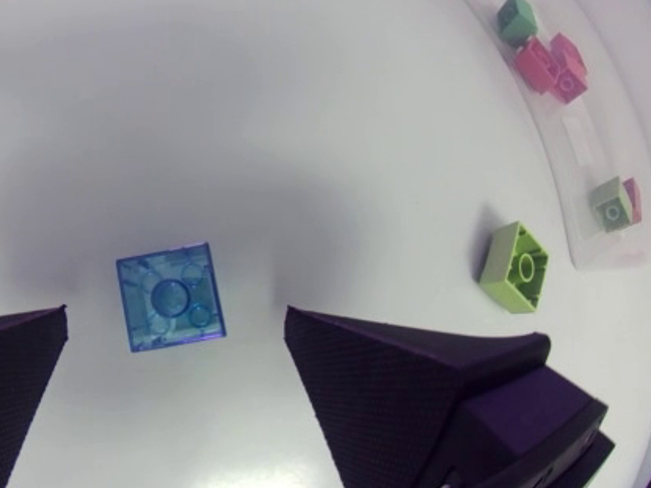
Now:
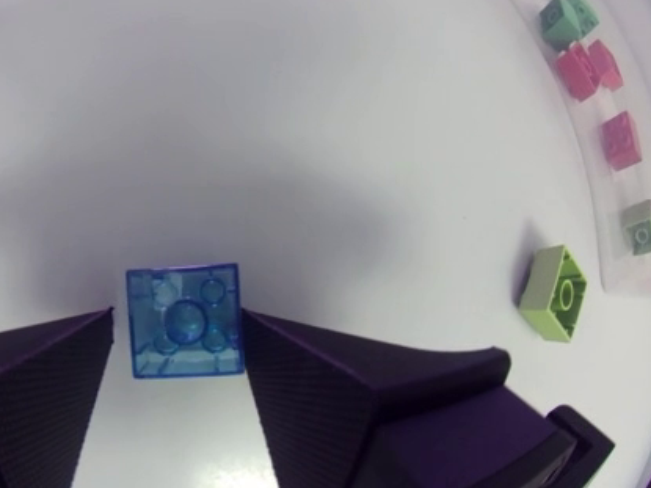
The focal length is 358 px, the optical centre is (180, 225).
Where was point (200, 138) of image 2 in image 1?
[180, 146]
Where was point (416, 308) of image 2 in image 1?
[386, 287]
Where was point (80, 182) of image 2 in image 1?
[76, 188]
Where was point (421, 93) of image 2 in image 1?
[381, 95]
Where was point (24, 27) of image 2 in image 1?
[21, 52]
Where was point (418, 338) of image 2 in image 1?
[390, 315]
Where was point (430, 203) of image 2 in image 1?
[393, 192]
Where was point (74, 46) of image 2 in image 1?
[67, 68]
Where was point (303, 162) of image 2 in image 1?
[272, 162]
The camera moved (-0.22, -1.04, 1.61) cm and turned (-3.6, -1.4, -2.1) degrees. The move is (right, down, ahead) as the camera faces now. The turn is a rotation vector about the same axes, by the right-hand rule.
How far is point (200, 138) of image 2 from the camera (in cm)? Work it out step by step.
Same point in image 1: (180, 146)
Lens distortion: small
Corrected for the turn = (180, 146) rotated by (3.6, 1.4, 2.1) degrees = (192, 122)
Shift in y = 122 - 138 = -16 px
Pixels from centre = 122 - 225 = -103 px
Depth = (focal length * move down - pixels from centre * move ahead) / shift = (358 * (-1.04) - (-103) * 1.61) / (-16) = (-372.32 - (-165.83)) / (-16) = -206.49 / (-16) = 12.9 cm
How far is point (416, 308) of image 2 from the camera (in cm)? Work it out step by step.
Same point in image 1: (386, 287)
Lens distortion: too large to triangulate
Depth ~ 10.9 cm
